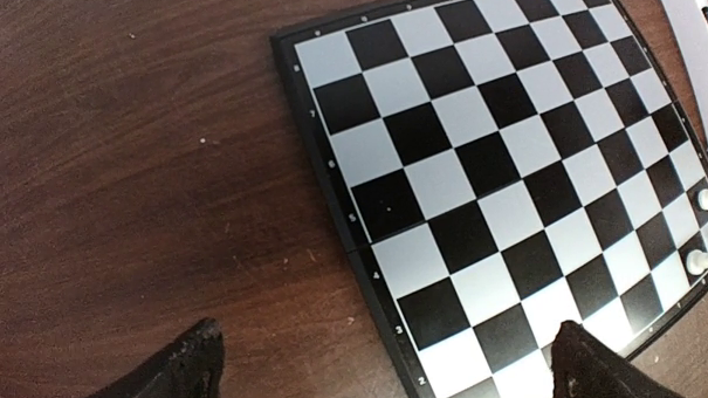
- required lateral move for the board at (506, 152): Right
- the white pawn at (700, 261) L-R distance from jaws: 21.7 cm right
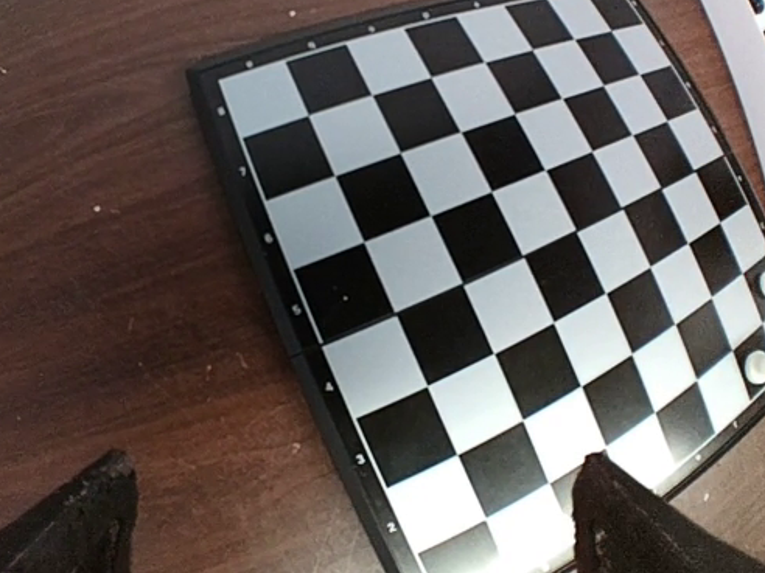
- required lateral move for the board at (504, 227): Right
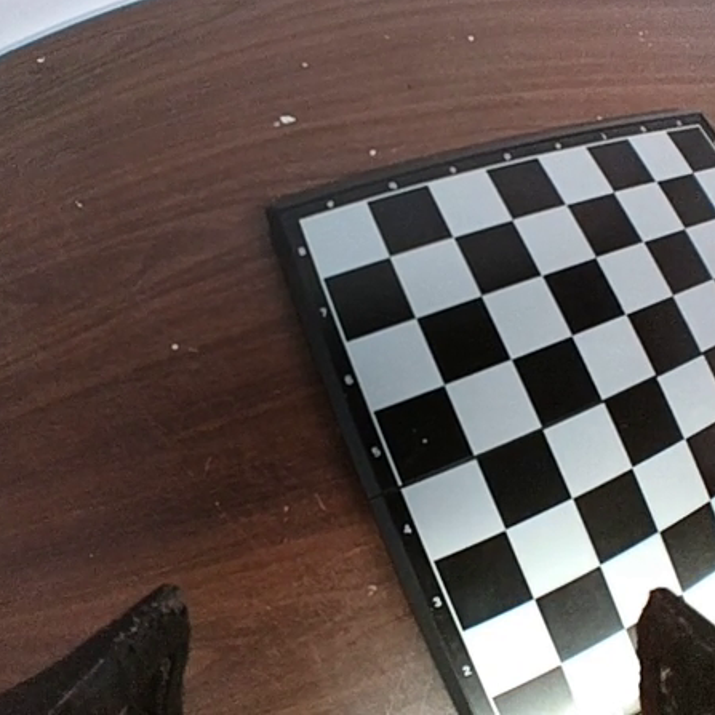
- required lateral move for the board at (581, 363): Right
